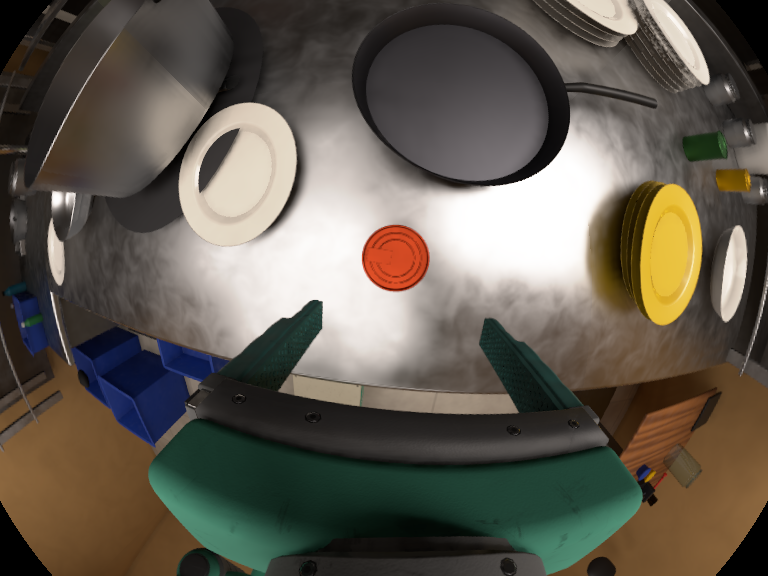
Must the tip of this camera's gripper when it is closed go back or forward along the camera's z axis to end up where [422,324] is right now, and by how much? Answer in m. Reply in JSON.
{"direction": "forward", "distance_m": 0.195}

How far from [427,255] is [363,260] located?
0.064m

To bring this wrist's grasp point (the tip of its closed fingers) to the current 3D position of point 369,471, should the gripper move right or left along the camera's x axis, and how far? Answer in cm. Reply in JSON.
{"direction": "left", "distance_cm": 1.8}

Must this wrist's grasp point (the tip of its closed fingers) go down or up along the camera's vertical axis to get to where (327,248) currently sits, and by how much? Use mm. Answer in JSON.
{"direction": "up", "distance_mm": 87}

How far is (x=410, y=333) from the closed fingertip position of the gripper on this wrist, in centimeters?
20.6

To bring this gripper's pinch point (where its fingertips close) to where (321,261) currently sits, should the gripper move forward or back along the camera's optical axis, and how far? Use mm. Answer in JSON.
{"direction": "forward", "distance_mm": 180}

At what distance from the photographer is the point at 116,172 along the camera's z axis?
8.68 inches

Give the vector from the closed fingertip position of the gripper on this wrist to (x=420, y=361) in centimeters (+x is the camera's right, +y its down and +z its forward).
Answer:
(4.4, 9.1, 21.1)

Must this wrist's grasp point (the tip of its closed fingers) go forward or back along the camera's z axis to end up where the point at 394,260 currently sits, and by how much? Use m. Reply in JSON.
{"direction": "forward", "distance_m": 0.058}

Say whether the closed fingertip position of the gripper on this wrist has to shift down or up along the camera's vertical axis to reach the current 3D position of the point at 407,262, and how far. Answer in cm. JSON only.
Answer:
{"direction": "up", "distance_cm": 5.4}

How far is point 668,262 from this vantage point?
279mm

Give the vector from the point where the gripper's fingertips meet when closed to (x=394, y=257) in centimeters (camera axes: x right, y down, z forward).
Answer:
(-0.5, -5.9, 5.7)

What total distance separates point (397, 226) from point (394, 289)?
6.4 centimetres

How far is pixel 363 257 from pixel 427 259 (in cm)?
6.4

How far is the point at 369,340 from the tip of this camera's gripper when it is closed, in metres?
0.217

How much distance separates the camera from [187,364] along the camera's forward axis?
139.3cm

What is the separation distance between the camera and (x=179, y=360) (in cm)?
140.8

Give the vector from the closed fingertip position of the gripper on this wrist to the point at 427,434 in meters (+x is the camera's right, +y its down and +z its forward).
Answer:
(-0.003, 0.011, -0.142)

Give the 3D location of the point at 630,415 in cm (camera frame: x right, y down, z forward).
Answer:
(216.6, 112.0, 140.3)

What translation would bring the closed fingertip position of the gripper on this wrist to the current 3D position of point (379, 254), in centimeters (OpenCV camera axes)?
(-2.0, -6.2, 5.5)
